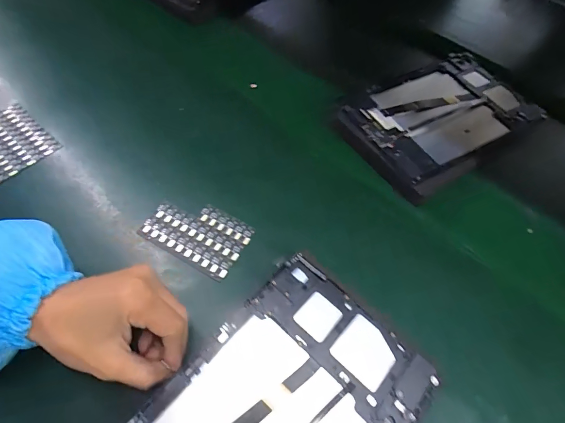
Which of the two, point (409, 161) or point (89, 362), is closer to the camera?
point (89, 362)

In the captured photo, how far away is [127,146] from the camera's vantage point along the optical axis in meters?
1.176

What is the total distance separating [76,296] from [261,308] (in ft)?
0.440

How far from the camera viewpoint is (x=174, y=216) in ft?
1.142

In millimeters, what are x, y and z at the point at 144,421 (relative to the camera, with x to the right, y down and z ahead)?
(-96, 146, 239)

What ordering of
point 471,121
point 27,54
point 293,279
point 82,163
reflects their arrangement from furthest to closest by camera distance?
point 82,163, point 27,54, point 471,121, point 293,279

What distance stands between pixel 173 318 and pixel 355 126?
0.294 m

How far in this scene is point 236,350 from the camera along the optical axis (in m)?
0.577

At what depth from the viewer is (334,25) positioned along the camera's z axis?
72.6cm

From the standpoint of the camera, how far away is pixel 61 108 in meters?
1.082

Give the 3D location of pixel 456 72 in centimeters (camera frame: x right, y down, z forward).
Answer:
(24.4, -19.5, 48.2)

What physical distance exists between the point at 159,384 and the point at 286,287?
12.0cm

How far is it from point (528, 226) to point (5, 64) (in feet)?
4.297

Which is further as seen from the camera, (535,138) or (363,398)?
(535,138)

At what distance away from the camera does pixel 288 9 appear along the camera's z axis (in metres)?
0.662

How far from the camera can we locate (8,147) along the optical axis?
0.385 m

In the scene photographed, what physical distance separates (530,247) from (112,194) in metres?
1.265

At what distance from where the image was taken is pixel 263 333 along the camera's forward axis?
57.6cm

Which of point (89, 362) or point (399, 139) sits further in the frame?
point (399, 139)

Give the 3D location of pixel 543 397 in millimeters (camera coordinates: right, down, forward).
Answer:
(216, 153, 283)

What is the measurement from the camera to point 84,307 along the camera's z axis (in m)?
0.226

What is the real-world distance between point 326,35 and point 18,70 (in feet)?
2.973

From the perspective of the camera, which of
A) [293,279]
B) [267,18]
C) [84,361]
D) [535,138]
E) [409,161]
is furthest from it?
[267,18]
